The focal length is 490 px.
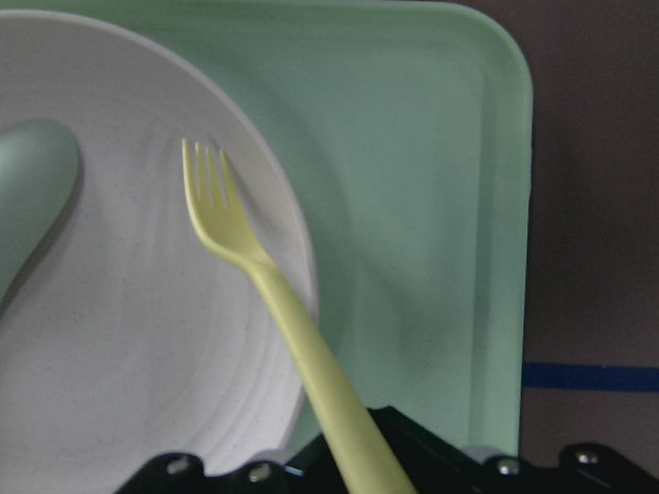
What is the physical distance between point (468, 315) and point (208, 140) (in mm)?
120

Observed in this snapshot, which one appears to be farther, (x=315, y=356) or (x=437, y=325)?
(x=437, y=325)

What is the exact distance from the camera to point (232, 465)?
17.3 centimetres

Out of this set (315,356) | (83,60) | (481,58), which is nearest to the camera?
(315,356)

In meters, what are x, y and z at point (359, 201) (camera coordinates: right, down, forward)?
(0.012, -0.018, 0.192)

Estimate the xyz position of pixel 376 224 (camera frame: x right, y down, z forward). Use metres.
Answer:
(0.019, -0.009, 0.192)

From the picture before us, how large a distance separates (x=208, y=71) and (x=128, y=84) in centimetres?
3.1

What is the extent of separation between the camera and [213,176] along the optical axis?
0.184m

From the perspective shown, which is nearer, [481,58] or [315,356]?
[315,356]

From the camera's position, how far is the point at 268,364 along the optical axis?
0.180 metres

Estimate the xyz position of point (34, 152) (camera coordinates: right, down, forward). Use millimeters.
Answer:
(-105, -34, 174)

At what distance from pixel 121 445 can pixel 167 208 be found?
0.093 m

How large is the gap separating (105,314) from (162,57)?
0.317ft

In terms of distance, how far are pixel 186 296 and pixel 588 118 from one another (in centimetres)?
17.3

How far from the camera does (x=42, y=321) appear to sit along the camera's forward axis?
18.6 cm

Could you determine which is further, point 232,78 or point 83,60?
point 232,78

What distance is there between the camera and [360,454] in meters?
0.104

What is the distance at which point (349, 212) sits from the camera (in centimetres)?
19.2

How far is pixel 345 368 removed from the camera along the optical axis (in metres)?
0.190

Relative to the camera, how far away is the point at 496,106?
0.192 m

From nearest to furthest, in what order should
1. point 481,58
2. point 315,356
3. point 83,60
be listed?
point 315,356, point 83,60, point 481,58

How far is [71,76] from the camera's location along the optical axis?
176 millimetres

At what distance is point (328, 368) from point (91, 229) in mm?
115
